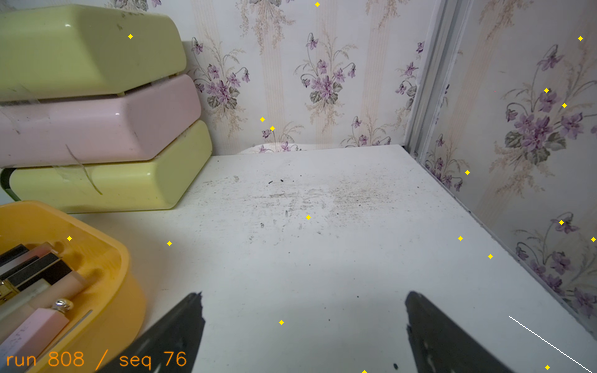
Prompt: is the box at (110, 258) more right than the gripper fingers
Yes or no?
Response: no

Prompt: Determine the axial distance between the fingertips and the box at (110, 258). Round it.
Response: 9 cm in the pointing direction.

